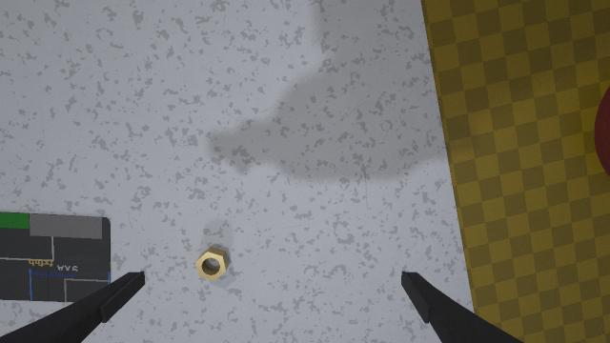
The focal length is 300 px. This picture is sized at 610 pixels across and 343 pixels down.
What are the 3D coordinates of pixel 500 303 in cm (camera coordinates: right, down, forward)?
(13.0, 8.8, 19.7)

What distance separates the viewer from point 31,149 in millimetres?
169

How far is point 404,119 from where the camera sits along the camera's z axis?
0.18m

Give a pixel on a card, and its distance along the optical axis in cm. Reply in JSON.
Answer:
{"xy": [52, 256], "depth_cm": 17.6}

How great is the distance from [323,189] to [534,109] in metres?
0.14

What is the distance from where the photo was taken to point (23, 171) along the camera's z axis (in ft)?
0.56

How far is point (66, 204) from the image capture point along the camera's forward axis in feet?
0.57

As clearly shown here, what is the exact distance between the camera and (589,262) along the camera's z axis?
0.646ft

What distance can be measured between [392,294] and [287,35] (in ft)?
0.56

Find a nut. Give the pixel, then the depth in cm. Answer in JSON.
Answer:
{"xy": [209, 271], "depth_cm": 17.8}

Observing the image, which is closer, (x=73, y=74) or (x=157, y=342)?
(x=73, y=74)

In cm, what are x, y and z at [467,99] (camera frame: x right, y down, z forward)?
(9.9, -4.4, 18.0)

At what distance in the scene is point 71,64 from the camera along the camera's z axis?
0.17 metres

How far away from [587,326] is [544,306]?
0.117 feet

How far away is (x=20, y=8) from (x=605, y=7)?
335mm

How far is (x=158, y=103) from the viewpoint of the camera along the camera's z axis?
16.9cm

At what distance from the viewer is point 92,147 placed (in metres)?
0.17

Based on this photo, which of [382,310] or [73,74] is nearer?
[73,74]
